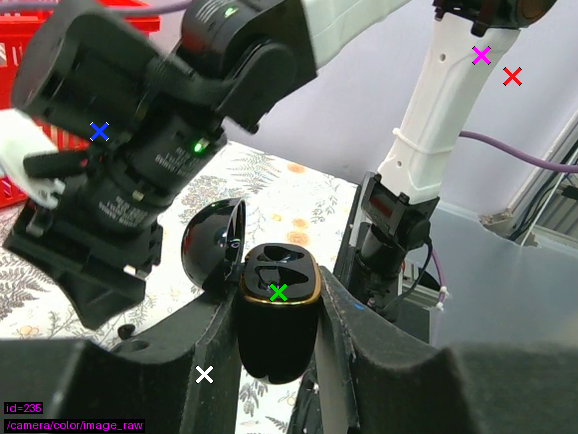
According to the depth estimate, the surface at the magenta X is 354 mm from the camera.
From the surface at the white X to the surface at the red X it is 753 mm.
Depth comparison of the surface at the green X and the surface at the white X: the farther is the surface at the green X.
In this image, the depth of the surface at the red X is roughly 655 mm.
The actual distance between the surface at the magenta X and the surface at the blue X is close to 326 mm.
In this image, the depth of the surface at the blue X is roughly 215 mm.
